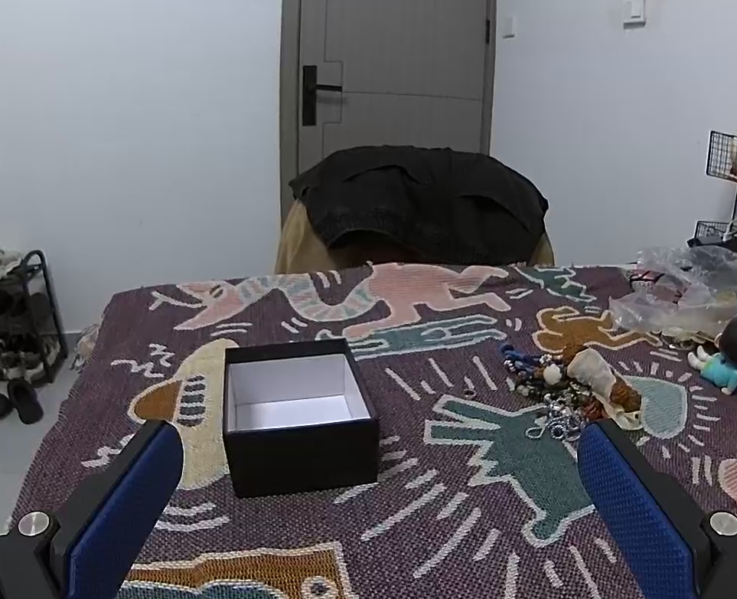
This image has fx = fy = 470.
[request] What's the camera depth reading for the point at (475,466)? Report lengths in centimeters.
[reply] ~34.0 cm
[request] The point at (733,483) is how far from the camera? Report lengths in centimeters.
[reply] ~28.3 cm
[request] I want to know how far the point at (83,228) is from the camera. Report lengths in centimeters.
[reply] ~162.4 cm
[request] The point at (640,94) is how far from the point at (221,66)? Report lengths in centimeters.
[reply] ~142.2 cm
